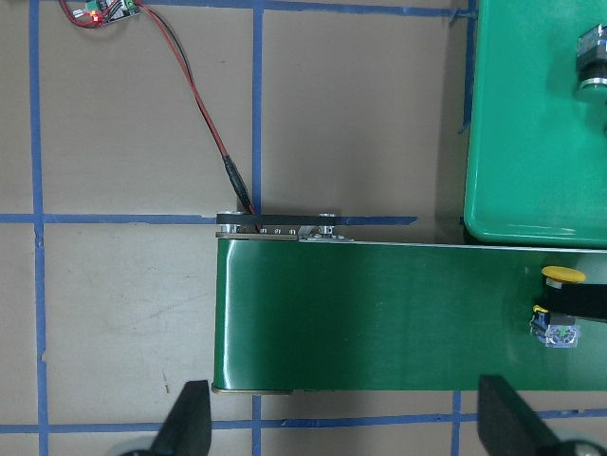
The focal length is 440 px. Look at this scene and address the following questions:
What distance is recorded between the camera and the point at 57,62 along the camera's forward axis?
1.555ft

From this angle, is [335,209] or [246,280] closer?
[246,280]

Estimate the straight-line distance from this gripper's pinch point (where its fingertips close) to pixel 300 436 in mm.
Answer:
402

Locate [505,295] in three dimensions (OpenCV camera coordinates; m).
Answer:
(0.205, 0.068, 0.452)

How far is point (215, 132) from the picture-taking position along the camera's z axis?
0.49 meters

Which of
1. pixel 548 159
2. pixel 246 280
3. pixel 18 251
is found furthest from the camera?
pixel 548 159

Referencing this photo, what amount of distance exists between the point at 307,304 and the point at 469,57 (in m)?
0.34

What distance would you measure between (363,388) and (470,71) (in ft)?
1.22

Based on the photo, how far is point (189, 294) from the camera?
0.50 meters

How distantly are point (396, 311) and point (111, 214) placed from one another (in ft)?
1.07

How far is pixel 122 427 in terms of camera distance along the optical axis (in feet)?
1.65

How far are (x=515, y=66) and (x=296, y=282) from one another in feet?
1.18

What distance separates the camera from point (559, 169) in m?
0.52

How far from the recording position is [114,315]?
0.49 meters

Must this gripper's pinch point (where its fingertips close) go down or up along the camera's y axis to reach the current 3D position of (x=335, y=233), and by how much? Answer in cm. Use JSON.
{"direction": "up", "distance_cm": 5.4}

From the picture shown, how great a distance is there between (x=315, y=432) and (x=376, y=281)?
0.21 meters

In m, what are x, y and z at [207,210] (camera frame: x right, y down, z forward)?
(-0.111, -0.022, 0.495)

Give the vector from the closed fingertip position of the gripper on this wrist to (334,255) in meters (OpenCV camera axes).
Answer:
(0.016, -0.032, 0.275)

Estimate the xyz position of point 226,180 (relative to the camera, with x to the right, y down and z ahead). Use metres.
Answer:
(-0.090, -0.056, 0.495)

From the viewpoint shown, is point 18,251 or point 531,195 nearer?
point 18,251

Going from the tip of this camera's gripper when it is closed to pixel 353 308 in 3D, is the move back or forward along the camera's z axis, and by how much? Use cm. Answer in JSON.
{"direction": "forward", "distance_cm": 27.9}

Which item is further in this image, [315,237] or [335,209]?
[335,209]

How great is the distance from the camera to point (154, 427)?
0.51m

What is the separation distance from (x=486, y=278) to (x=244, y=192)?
10.73 inches

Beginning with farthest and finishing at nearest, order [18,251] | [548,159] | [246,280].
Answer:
[548,159], [18,251], [246,280]

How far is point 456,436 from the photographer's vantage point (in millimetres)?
531

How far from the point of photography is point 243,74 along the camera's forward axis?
19.28 inches
